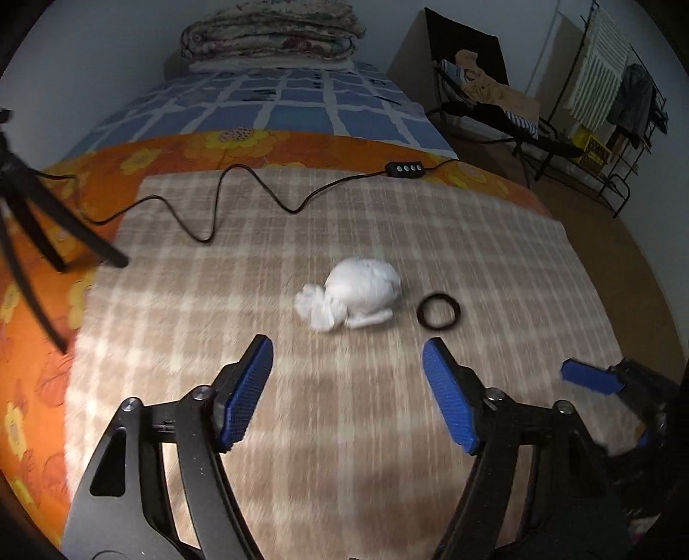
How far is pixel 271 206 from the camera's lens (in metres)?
0.25

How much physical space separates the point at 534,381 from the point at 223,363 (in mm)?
259

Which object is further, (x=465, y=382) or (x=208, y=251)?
(x=208, y=251)

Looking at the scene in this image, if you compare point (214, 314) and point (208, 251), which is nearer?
point (214, 314)

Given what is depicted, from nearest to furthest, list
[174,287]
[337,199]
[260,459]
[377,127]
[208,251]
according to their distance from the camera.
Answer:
[260,459]
[174,287]
[208,251]
[337,199]
[377,127]

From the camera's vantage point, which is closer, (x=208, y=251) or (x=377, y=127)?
(x=208, y=251)

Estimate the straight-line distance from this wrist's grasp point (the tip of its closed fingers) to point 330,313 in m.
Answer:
0.04

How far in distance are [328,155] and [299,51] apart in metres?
0.82

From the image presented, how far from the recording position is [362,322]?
0.588 ft

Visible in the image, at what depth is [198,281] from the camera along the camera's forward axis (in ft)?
0.61

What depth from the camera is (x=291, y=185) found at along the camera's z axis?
0.27m

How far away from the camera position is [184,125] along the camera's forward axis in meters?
0.41

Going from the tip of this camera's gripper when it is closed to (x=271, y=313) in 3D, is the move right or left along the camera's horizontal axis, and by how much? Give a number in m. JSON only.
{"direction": "left", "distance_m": 0.053}

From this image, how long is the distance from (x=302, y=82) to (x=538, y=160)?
6.000ft

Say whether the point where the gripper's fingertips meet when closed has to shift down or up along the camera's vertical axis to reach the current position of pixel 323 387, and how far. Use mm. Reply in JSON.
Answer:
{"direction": "down", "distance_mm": 39}

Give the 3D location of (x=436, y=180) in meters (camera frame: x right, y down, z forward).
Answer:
(0.133, -0.134, 0.358)

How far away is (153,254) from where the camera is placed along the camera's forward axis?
0.626 feet

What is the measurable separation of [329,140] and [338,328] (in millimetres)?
300

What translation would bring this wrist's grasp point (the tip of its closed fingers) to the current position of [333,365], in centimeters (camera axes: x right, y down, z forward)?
(-0.8, 2.7, 3.9)

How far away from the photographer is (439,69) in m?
0.91

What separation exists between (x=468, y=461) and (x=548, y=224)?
40.5 centimetres

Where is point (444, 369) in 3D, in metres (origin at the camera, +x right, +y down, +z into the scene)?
(0.037, 0.036, 0.089)

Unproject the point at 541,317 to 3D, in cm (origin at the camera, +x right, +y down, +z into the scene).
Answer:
(21.5, 4.9, 23.1)

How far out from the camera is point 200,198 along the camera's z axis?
237 mm

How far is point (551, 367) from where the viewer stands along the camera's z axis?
0.639 feet

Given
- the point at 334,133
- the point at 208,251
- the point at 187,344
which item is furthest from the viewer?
the point at 334,133

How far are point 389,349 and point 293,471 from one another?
0.11 metres
